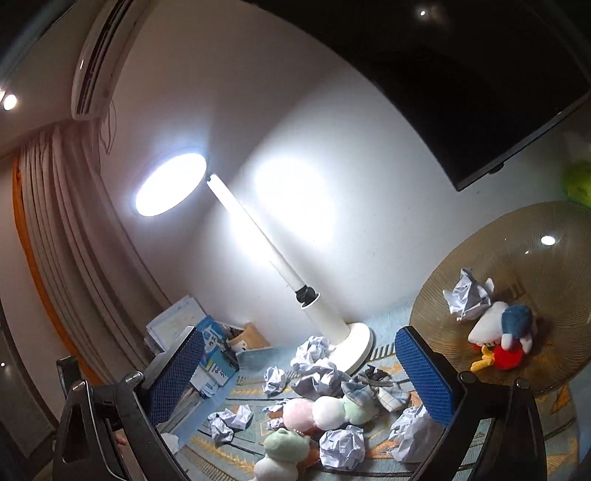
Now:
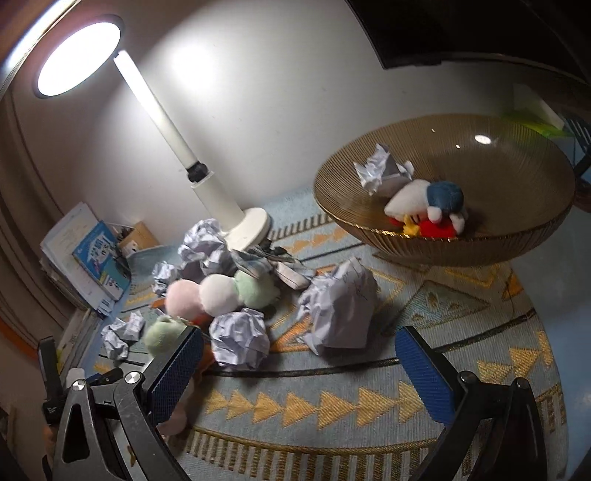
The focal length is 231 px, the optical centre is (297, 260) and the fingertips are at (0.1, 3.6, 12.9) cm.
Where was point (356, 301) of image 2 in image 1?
[431, 432]
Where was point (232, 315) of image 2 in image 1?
[339, 432]
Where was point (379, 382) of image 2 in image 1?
out of view
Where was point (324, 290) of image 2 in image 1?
[409, 424]
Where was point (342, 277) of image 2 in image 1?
[423, 416]
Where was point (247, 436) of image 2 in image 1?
out of view
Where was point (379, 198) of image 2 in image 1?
[465, 321]
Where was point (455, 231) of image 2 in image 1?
[524, 353]
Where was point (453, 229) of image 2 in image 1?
[522, 351]
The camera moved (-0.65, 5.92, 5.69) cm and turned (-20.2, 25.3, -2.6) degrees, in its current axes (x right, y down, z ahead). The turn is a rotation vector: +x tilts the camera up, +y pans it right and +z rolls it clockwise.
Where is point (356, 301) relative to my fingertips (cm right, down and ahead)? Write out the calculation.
Match in image 1: (431, 432)
Lens distortion: too large to triangulate
Estimated depth ≈ 14.5 cm
Right of the camera = (x - centre x) * depth / focal length = (356 - 297) * 14.5 / 231 = 3.7 cm
Down from the camera = (y - centre y) * depth / focal length = (301 - 260) * 14.5 / 231 = 2.6 cm
Offset = (right, down, depth) - fingertips = (3.7, 2.6, 14.5) - (0.1, 3.6, 12.9) = (3.6, -1.0, 1.6) cm
Between the fingers? no
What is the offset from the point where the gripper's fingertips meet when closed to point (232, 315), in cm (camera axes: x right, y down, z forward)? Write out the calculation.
Match in image 1: (339, 432)
Lens distortion: too large to triangulate
Estimated depth ≈ 19.8 cm
Right of the camera ≈ -5.8 cm
Down from the camera ≈ 4.9 cm
Offset = (right, down, depth) - fingertips = (-5.8, 4.9, 19.8) - (0.1, 3.6, 12.9) = (-5.9, 1.3, 6.9) cm
Between the fingers? no
